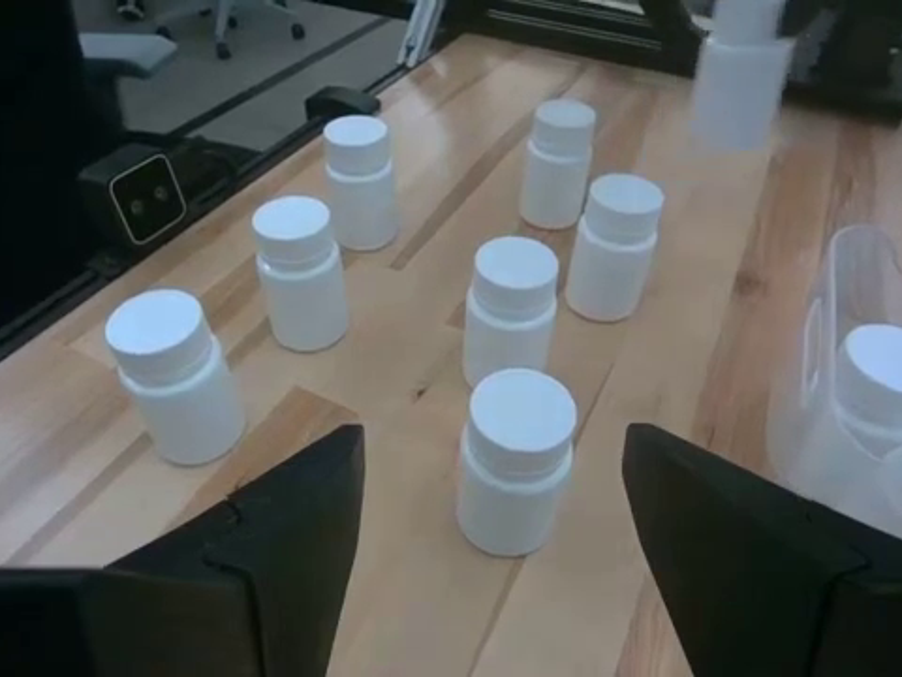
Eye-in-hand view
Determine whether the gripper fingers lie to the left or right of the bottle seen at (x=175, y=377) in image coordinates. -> right
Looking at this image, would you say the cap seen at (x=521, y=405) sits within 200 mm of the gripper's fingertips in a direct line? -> yes
